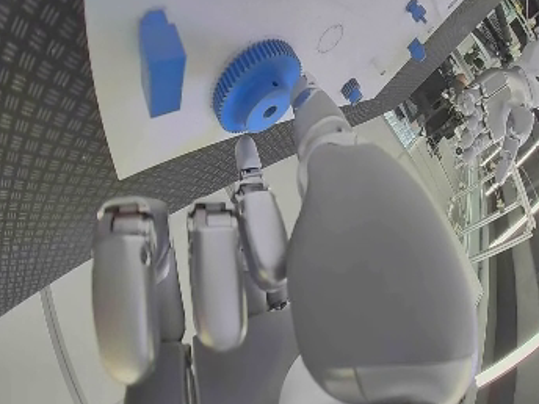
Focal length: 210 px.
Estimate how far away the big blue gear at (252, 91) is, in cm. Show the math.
Actual size: about 5.3 cm
Opposite edges: (221, 123), (293, 51)
Apparent size = sqrt((293 - 221)^2 + (123 - 51)^2) = 102 px
Distance from the camera = focal length * actual size / apparent size = 210 * 5.3 / 102 = 10.9 cm
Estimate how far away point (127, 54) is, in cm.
5.6
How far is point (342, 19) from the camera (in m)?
0.128
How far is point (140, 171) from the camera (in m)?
0.113
